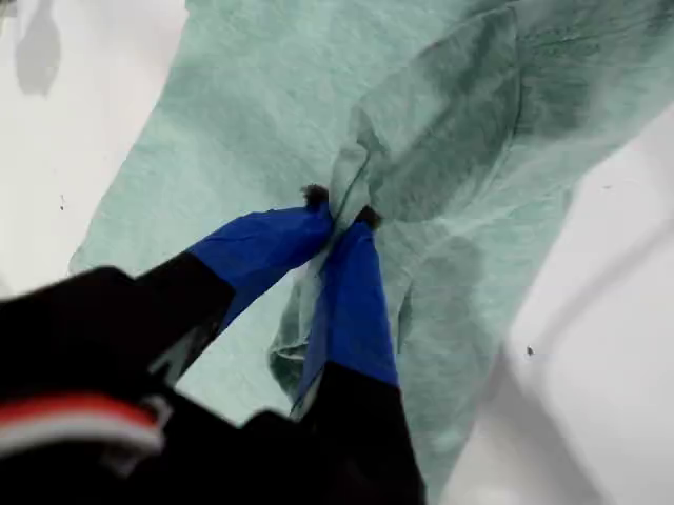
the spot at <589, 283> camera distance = 19 cm.
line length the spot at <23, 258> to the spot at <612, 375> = 37 cm.
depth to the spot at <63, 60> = 31 cm.
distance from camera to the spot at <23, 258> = 37 cm.
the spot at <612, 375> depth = 20 cm.
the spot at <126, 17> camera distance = 28 cm.
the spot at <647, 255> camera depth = 18 cm.
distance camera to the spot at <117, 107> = 29 cm.
